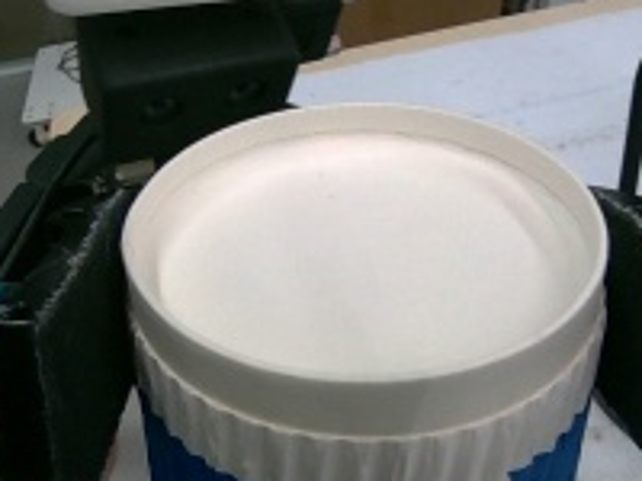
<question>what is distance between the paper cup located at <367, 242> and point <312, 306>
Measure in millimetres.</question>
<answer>15</answer>
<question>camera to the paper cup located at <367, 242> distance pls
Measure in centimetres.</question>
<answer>9.5</answer>
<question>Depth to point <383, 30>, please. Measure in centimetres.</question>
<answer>194.1</answer>
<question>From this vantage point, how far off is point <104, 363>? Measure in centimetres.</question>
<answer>9.0</answer>
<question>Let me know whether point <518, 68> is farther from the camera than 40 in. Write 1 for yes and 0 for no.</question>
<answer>0</answer>
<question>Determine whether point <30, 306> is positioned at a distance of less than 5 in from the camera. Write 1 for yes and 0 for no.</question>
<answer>1</answer>
